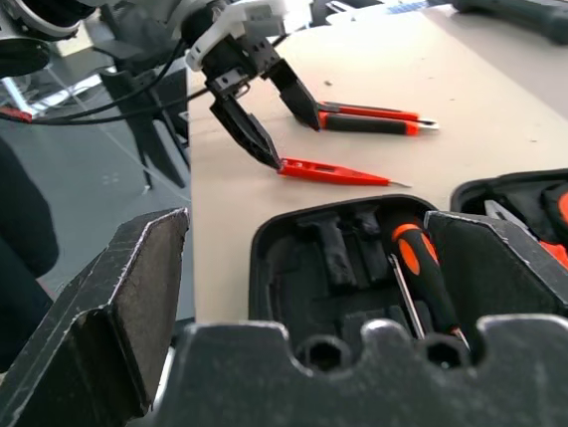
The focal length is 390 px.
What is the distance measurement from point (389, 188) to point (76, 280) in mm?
314

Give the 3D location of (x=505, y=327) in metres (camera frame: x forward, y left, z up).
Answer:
(0.051, -0.029, -0.015)

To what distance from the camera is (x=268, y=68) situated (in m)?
0.349

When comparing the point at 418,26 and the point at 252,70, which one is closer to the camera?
the point at 252,70

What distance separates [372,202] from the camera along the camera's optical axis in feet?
0.985

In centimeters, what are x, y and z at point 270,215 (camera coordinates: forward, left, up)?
(34.3, 1.2, -0.1)

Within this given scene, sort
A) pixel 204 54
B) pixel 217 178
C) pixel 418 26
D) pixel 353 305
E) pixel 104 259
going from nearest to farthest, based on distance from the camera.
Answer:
pixel 104 259, pixel 353 305, pixel 204 54, pixel 217 178, pixel 418 26

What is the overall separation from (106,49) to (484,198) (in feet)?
3.322

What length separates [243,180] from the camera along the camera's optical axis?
38.1 centimetres

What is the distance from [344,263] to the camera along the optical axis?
0.269 m

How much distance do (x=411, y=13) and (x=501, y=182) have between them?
18.66 inches

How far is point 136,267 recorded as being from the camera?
0.067m

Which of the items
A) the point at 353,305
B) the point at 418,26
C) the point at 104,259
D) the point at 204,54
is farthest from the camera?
the point at 418,26

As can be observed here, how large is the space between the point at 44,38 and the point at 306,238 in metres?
0.263

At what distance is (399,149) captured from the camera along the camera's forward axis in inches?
15.23

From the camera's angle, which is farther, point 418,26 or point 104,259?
point 418,26

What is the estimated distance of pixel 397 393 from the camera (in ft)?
0.142

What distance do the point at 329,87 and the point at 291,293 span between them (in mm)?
309

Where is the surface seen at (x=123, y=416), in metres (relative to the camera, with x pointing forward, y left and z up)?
(0.066, 0.027, -0.034)

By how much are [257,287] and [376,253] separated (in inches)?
3.47

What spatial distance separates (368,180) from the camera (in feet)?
1.149

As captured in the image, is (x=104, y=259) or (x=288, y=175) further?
(x=288, y=175)

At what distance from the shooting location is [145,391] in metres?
0.067
